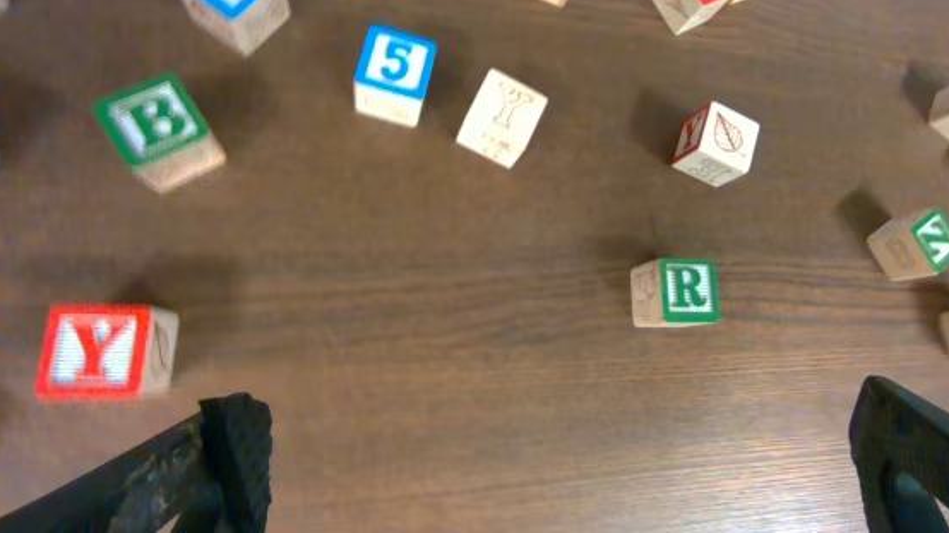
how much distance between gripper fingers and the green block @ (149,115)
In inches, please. 7.9
